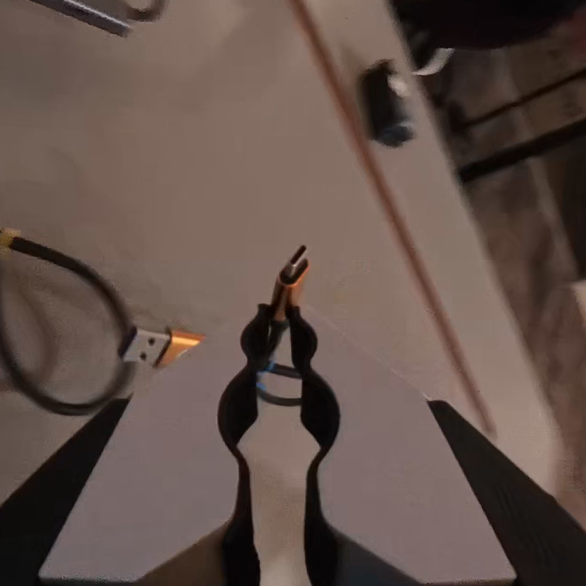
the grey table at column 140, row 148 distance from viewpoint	25 cm
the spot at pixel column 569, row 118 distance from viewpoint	354 cm
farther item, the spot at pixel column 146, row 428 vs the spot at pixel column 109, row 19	the spot at pixel column 109, row 19
